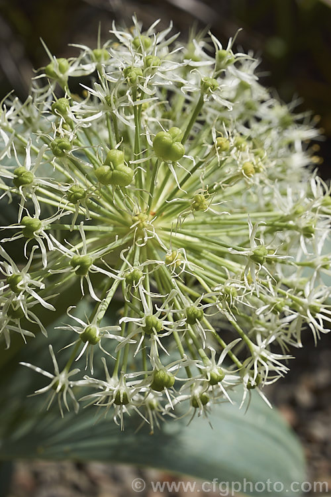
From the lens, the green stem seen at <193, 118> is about 21.7 centimeters away.
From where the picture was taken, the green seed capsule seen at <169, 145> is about 19.6 centimeters away.
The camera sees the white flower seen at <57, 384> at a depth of 21.0 centimeters.
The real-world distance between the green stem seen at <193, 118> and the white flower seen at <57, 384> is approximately 8.5 centimeters.
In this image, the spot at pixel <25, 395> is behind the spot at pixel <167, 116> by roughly 4.1 centimeters.
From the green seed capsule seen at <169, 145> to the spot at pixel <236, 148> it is 3.9 centimeters.
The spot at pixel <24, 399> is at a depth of 28.6 centimeters.
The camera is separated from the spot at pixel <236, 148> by 22.9 centimeters.
